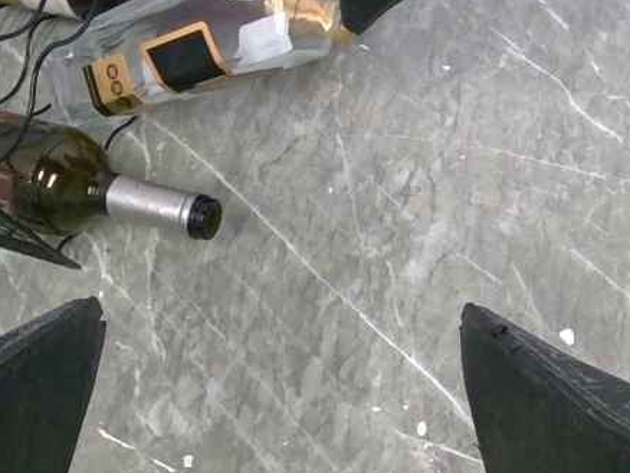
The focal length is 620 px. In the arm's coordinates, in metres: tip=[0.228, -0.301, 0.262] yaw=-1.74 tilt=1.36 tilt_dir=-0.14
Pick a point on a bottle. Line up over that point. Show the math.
Bottle: at (53, 186)
Where the gripper would land: (346, 460)
Gap right in the picture ≈ -0.177 m
Gap up in the picture ≈ 0.155 m
Picture right, in the arm's axes = (cos(yaw), sin(yaw)) = (cos(-1.74), sin(-1.74)) = (-0.168, -0.986)
Picture up, in the arm's axes = (-sin(yaw), cos(yaw)) = (0.986, -0.168)
Move = gap right × picture right + gap up × picture up = -0.177 × (-0.168, -0.986) + 0.155 × (0.986, -0.168) = (0.183, 0.148) m
New position = tip + move = (0.228, -0.301) + (0.183, 0.148) = (0.411, -0.153) m
Length of the move = √(0.183² + 0.148²) = 0.235 m
Lined up already (within 0.02 m)? 0.235 ≥ 0.02, so no
